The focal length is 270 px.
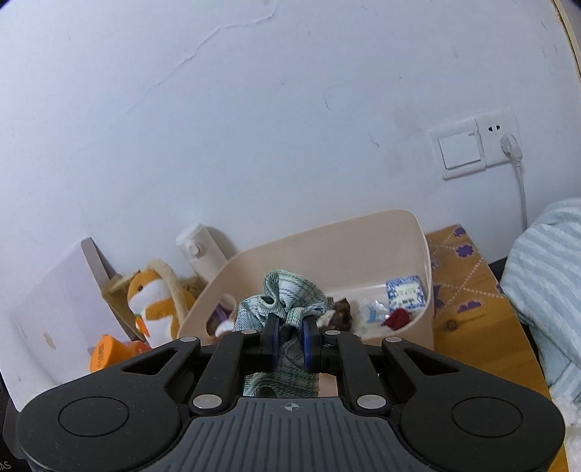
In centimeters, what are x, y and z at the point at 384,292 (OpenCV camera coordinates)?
(13.4, 7.9, 37.7)

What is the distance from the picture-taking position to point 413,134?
38.5cm

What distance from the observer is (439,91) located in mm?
343

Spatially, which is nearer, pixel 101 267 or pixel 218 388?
pixel 218 388

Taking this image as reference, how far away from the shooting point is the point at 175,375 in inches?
2.55

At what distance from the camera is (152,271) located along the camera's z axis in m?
0.467

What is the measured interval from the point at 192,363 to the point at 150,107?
1.633 feet

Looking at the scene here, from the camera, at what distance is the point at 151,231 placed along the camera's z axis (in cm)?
56.0

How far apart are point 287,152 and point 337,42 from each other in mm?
198

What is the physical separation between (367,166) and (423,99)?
0.478ft

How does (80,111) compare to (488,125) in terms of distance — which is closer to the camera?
(488,125)

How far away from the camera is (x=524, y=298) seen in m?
0.248

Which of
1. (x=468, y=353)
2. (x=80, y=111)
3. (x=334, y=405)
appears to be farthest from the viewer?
(x=80, y=111)

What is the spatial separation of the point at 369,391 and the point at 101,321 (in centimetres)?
82.6

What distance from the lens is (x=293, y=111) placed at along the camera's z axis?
0.403 m

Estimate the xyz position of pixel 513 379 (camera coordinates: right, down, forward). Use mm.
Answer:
(221, 136, 180)

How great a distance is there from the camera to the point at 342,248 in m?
0.389

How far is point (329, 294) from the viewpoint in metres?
0.432

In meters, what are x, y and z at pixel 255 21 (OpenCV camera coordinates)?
(-0.053, -0.335, 0.334)

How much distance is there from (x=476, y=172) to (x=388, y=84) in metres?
0.206

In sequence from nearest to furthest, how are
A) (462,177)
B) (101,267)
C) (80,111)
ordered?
(462,177), (80,111), (101,267)

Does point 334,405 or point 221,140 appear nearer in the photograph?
point 334,405

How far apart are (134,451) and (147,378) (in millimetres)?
26
